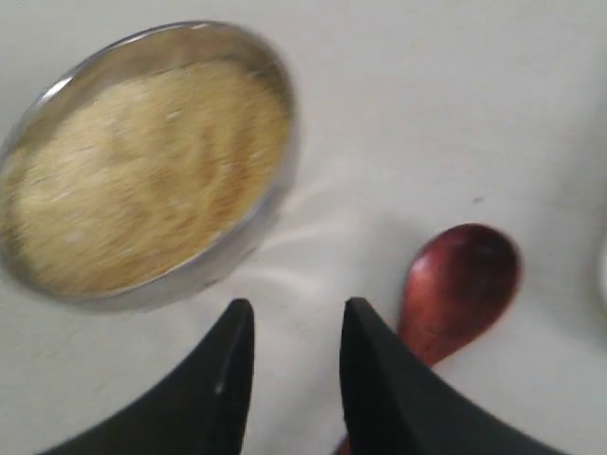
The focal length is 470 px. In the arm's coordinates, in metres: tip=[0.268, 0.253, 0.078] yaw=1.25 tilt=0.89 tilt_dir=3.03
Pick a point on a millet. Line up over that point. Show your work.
Millet: at (142, 172)
Where the gripper would land: (347, 385)
Offset right in the picture: about -0.091 m
Offset up in the picture: about 0.094 m
Picture right, in the arm's axes = (cos(yaw), sin(yaw)) = (cos(1.25), sin(1.25)) = (0.315, 0.949)
Picture up, in the arm's axes = (-sin(yaw), cos(yaw)) = (-0.949, 0.315)
Move = offset right * picture right + offset up * picture up = -0.091 * (0.315, 0.949) + 0.094 * (-0.949, 0.315) = (-0.118, -0.057) m
New position = tip + move = (0.268, 0.253) + (-0.118, -0.057) = (0.150, 0.196) m
Length of the move = sqrt((-0.118)^2 + (-0.057)^2) = 0.131 m
Already lined up (within 0.02 m)? 0.131 >= 0.02, so no
